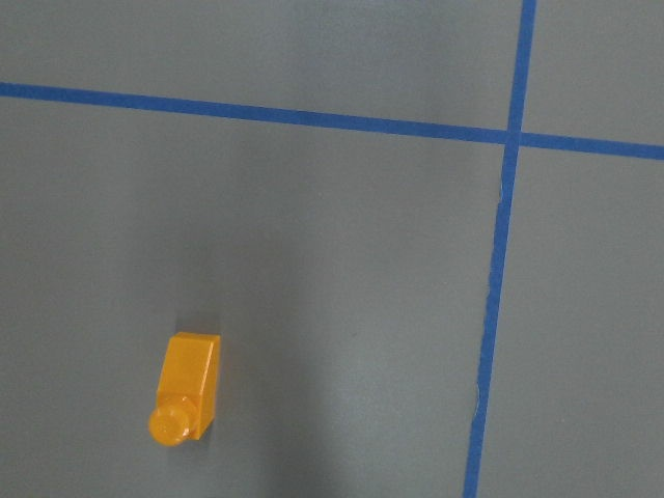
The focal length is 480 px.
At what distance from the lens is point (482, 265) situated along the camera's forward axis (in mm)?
350

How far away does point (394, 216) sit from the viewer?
1.145ft

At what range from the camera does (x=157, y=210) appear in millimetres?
351

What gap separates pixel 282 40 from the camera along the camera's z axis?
344mm

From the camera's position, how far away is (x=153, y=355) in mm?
356

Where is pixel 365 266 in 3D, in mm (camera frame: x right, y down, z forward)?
(24, 14, 351)

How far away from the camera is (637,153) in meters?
0.34

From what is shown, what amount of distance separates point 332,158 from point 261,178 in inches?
2.10

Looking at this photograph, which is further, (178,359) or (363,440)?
(363,440)

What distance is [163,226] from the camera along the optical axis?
1.154ft

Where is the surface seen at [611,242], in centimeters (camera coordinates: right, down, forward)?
(20.2, -0.4, 34.8)

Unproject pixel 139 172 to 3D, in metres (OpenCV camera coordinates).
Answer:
(-0.141, -0.055, 0.350)

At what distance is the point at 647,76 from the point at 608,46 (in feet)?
0.12

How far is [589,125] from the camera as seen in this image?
0.34 meters

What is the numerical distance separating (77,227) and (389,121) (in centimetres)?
24.1

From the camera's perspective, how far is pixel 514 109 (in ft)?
1.13

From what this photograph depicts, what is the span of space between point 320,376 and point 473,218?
0.530 ft

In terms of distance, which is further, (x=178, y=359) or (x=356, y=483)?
(x=356, y=483)

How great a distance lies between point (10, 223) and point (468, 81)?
350 millimetres

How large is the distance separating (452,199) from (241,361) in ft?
0.64
